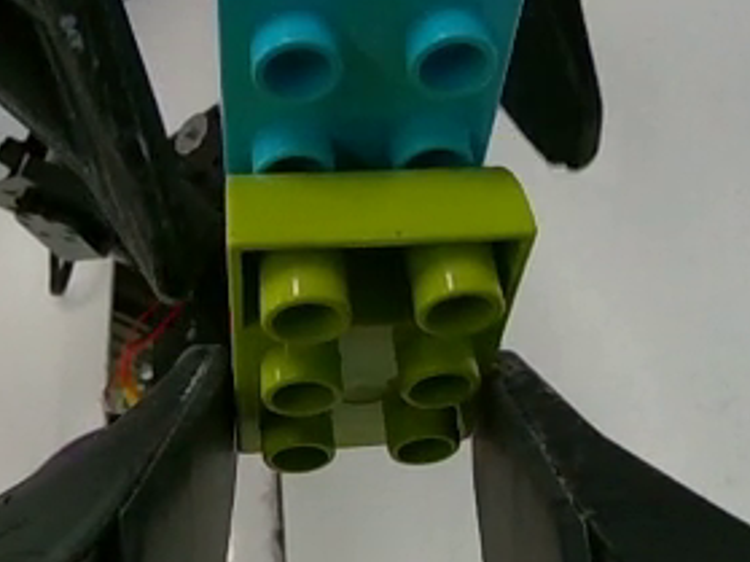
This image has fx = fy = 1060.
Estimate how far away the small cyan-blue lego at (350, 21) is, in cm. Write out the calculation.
Real size ≈ 2.9 cm
Endpoints: (221, 26), (517, 15)
Apparent size = √((517 − 221)² + (26 − 15)²) = 296 px
Distance = focal length × real size / apparent size = 1060 × 2.9 / 296 = 10.4 cm
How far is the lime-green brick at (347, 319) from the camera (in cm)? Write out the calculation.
Real size ≈ 3.1 cm
Endpoints: (232, 323), (506, 315)
Apparent size = √((506 − 232)² + (323 − 315)²) = 274 px
Distance = focal length × real size / apparent size = 1060 × 3.1 / 274 = 12.0 cm
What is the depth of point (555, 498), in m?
0.09
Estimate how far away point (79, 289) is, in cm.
71.2
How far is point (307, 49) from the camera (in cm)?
10.4
